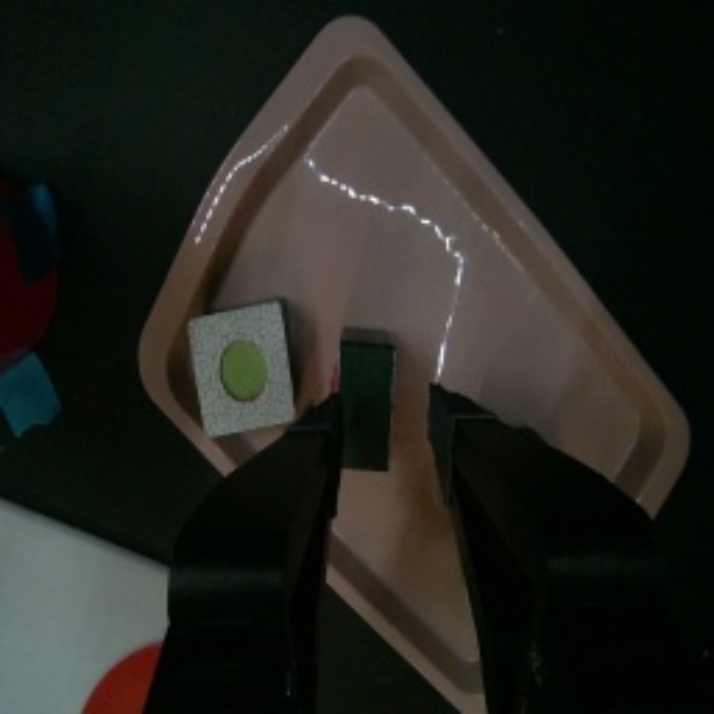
How far would I have to move to get from the pink tray at (531, 308) to the spot at pixel (500, 444) in a straight line?

0.123 meters

Distance from camera: which is greater, the spot at pixel (623, 216) or the spot at pixel (500, 444)?

The spot at pixel (623, 216)

Find the distance between the spot at pixel (623, 216) and the spot at pixel (37, 377).

0.278 meters

Camera-to-pink tray at (531, 308) range?

0.207 meters

What is the depth value of the spot at pixel (110, 90)?

0.191 meters

Is the spot at pixel (288, 124) less than 0.26 meters from the camera? Reply YES or NO.

YES

The spot at pixel (37, 377) is how far from the camera?

0.203 meters

